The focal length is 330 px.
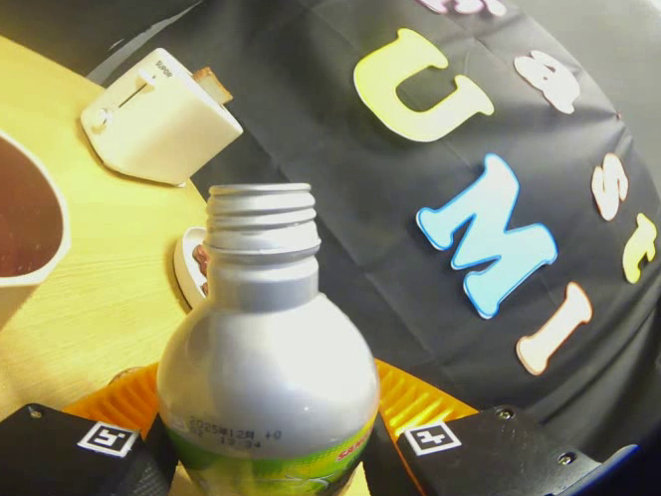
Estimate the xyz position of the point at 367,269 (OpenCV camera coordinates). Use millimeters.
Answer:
(80, 52, 687)

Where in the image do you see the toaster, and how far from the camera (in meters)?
(157,120), 0.315 meters

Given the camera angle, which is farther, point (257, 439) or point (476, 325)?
point (476, 325)

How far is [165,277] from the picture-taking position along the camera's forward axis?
311 mm

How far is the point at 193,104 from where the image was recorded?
1.073 feet

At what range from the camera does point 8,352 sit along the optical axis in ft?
0.343

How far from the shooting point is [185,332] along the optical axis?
8.4 centimetres

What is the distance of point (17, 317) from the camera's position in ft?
0.414

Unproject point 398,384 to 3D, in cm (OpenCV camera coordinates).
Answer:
(2.8, 5.9, 11.2)

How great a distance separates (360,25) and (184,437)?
962 mm

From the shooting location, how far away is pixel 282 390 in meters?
0.072

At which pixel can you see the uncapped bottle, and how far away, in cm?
(268, 373), 7.3 cm

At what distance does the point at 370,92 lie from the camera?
0.669 m

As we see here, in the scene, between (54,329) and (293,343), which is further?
(54,329)

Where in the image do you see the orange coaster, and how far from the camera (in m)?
[411, 397], 0.103 m

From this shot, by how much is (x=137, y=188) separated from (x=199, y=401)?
1.369 ft

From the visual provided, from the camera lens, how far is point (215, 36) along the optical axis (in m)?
0.663

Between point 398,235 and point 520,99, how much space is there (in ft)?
1.884

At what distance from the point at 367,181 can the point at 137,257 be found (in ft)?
1.671

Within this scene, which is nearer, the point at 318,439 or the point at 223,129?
the point at 318,439
